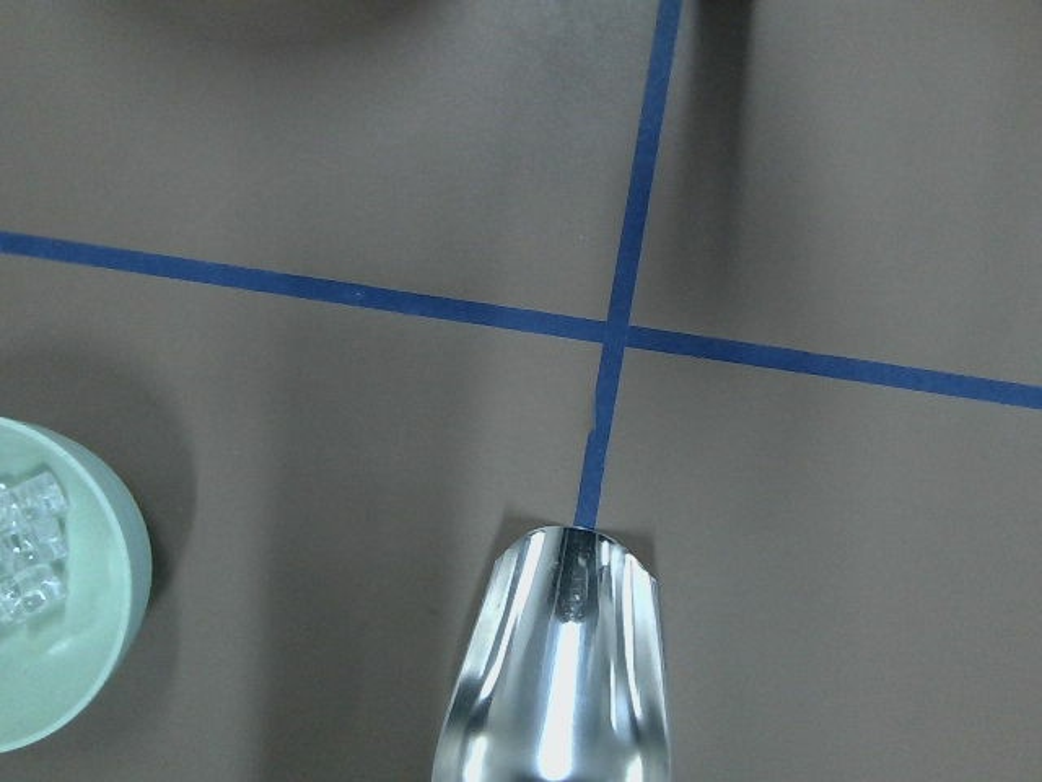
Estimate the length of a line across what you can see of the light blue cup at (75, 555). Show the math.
Real span ~ 11.1 cm
Edges: (75, 443), (75, 716)
Span in the image = 716 - 443 = 273 px
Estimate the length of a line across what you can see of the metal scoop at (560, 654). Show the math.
Real span ~ 8.6 cm
Edges: (466, 654), (661, 654)
Span in the image = 661 - 466 = 195 px
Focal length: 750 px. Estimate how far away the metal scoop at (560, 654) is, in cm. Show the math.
Distance = focal length * real span / span in the image = 750 * 8.6 / 195 = 33.1 cm
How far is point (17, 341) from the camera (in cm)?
34.8
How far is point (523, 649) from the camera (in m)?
0.323
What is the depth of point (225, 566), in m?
0.348
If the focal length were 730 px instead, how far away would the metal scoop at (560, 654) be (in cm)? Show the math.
Distance = focal length * real span / span in the image = 730 * 8.6 / 195 = 32.2 cm
